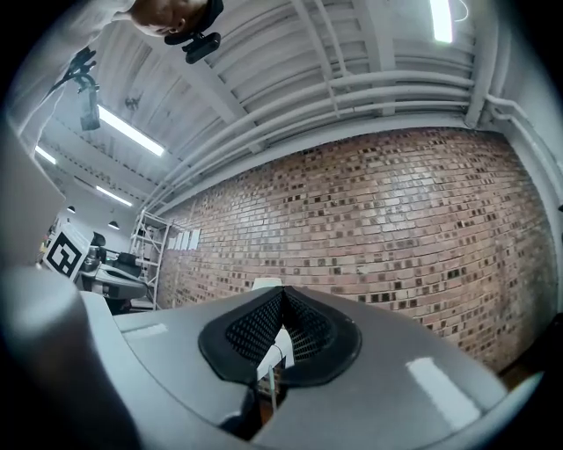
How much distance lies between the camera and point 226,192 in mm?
1691

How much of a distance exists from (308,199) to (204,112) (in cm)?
188.7

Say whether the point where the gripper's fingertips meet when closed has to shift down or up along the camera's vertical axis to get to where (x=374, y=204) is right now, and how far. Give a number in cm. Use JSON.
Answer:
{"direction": "up", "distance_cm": 18.2}

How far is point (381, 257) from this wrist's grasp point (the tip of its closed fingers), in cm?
88.0

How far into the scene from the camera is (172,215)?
8.171 feet

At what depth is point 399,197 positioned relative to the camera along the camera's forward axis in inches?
29.85

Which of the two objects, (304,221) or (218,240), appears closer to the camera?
(304,221)

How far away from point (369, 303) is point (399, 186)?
0.843 m

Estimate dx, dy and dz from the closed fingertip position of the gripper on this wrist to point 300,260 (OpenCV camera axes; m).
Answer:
(0.135, 0.225, 0.829)

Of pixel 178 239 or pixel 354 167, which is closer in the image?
pixel 354 167

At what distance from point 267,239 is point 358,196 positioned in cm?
80.5

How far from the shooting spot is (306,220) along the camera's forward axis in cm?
102.9

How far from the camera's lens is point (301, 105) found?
127.5cm

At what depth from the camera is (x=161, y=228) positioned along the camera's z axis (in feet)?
8.183

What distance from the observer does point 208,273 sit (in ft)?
4.292

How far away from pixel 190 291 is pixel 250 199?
1.377 m

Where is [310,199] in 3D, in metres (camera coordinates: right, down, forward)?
(0.234, -0.186, 1.075)

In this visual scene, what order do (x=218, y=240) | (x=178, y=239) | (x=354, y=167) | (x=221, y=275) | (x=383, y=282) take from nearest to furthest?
(x=383, y=282)
(x=354, y=167)
(x=221, y=275)
(x=218, y=240)
(x=178, y=239)

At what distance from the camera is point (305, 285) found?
0.854m

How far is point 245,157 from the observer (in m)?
1.814

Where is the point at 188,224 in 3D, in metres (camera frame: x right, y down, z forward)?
(-1.547, 0.036, 1.915)

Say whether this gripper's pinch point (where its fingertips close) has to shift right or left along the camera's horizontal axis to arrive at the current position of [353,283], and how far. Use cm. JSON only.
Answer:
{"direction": "right", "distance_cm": 44.7}

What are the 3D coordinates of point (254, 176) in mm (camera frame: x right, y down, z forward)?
(-340, -561, 1539)

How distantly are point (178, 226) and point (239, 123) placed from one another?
2107 mm

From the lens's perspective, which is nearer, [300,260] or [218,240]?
[300,260]

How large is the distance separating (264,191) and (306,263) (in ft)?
2.786

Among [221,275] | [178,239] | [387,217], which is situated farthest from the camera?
[178,239]
